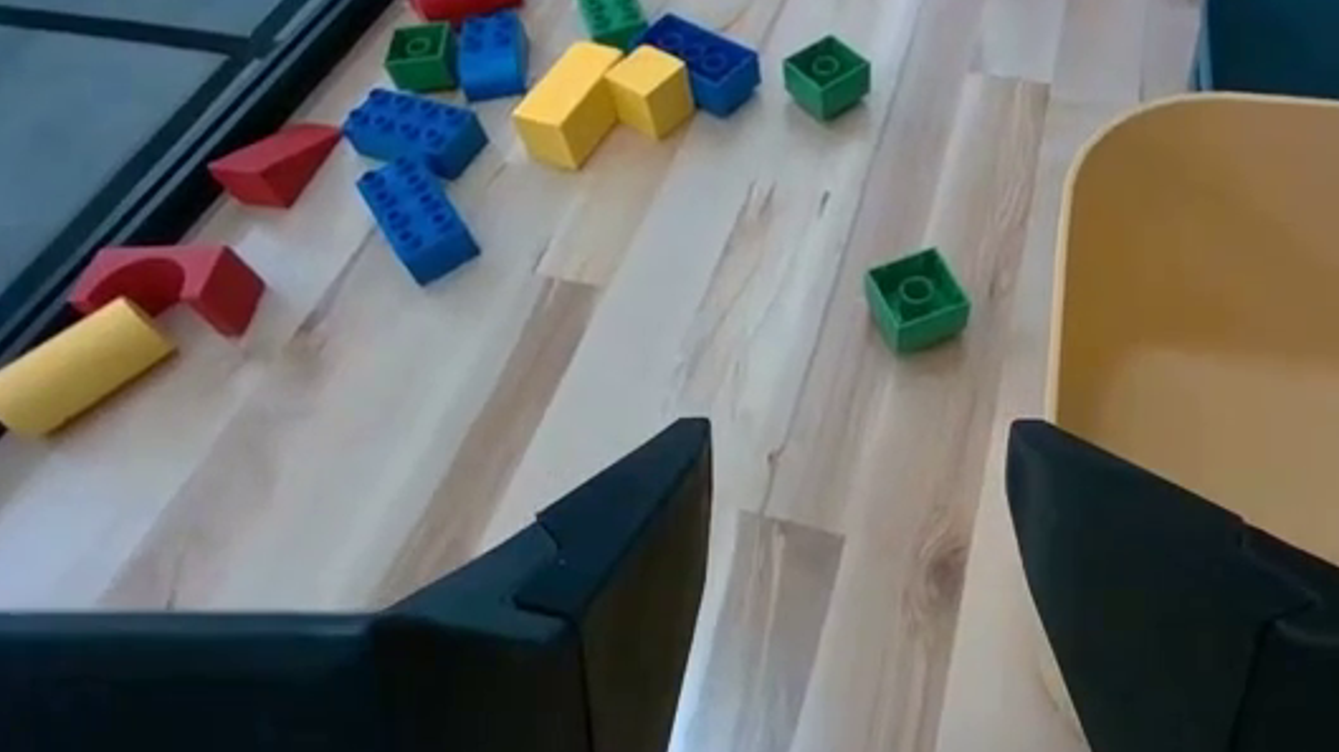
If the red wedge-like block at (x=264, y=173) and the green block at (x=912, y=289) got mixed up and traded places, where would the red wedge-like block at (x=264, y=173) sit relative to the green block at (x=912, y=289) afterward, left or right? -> right
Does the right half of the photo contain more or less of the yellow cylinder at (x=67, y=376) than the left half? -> less
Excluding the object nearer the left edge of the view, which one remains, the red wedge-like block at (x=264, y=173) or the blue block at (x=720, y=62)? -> the blue block
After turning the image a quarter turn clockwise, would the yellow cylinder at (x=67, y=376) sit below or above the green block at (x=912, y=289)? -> above
